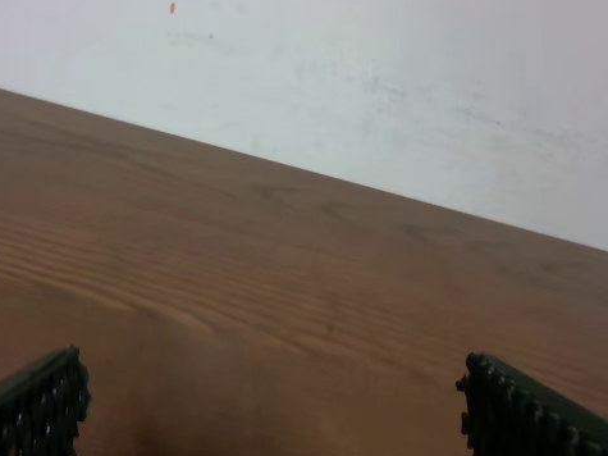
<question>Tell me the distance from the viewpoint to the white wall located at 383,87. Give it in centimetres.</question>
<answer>56.0cm.</answer>
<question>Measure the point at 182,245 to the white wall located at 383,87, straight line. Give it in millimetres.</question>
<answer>345mm.</answer>
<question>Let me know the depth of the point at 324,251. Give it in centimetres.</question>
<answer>45.0cm.</answer>
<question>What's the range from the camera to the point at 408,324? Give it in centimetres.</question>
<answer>38.8cm.</answer>
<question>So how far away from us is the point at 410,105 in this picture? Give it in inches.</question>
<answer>22.5in.</answer>
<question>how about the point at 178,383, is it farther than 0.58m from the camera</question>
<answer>No.</answer>
